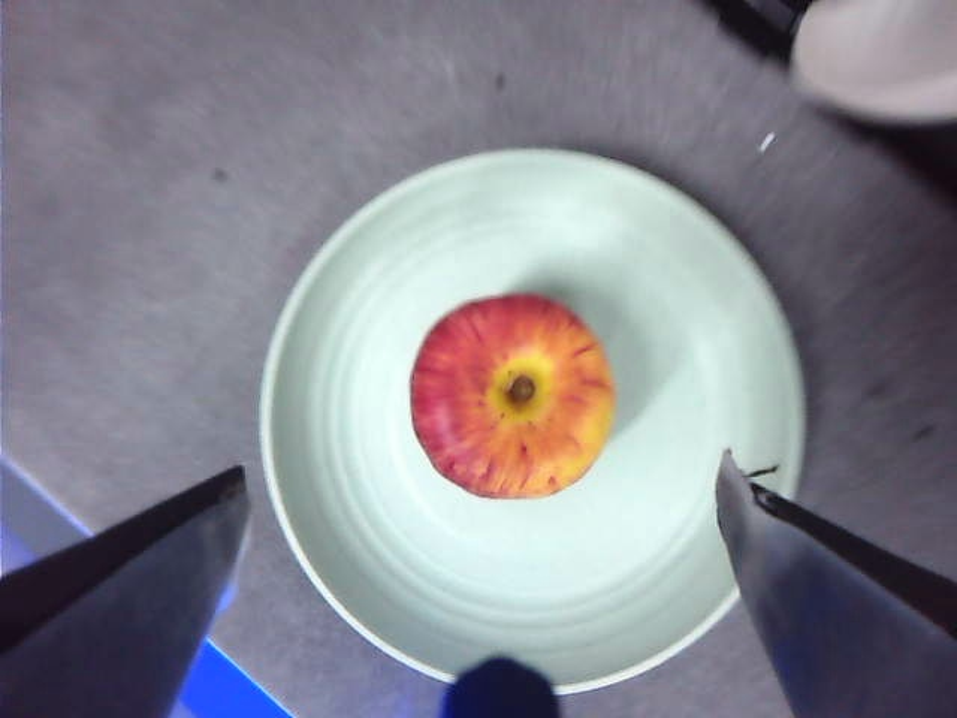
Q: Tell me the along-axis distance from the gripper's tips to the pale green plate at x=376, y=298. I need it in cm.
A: 15 centimeters
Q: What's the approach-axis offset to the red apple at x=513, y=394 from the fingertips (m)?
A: 0.07 meters
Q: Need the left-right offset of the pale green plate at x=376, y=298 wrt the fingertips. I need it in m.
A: left 0.05 meters
